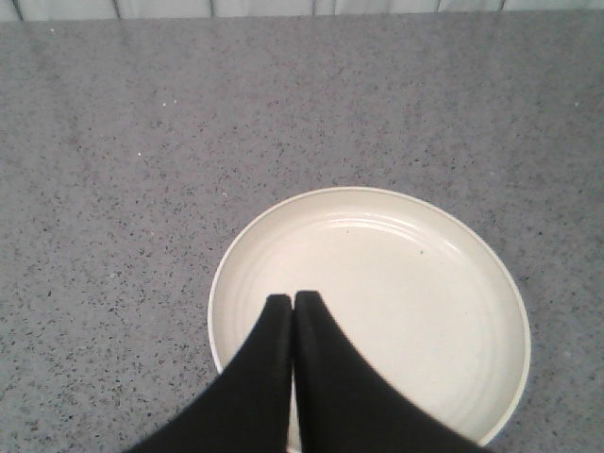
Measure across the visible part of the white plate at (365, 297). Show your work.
Actual span ≈ 19.6 cm
Edges: (223, 257), (530, 344)
Apparent span = √((530 - 223)² + (344 - 257)²) = 319 px
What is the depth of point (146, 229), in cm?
37.5
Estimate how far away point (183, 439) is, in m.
0.061
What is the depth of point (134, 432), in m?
0.275
